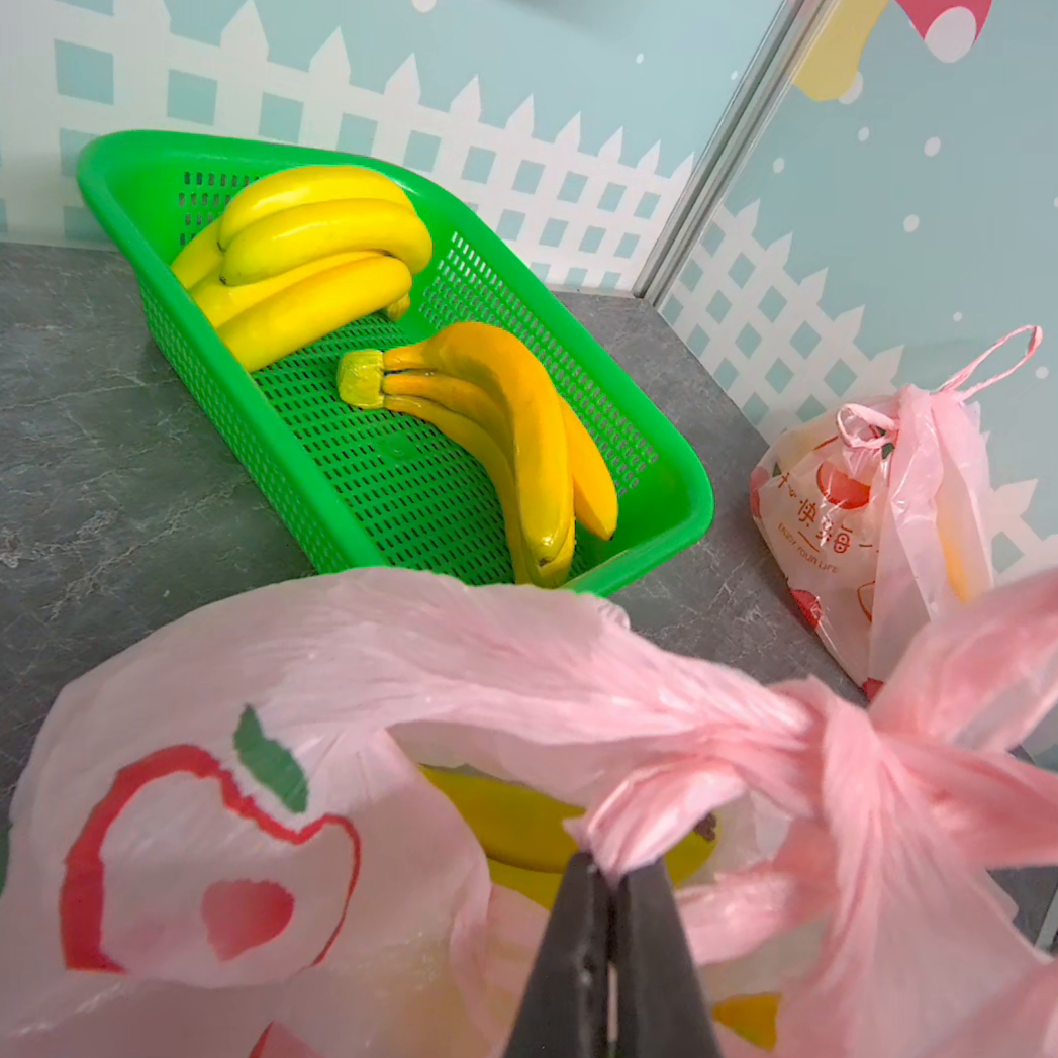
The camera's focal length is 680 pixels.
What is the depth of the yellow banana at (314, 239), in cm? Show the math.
Actual size ≈ 13.2 cm
Edges: (230, 245), (428, 233)
Apparent size = √((428 − 230)² + (245 − 233)²) = 198 px
Depth = focal length × actual size / apparent size = 680 × 13.2 / 198 = 45.3 cm
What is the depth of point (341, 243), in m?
0.441
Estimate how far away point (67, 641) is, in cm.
30.8
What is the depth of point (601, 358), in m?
0.500
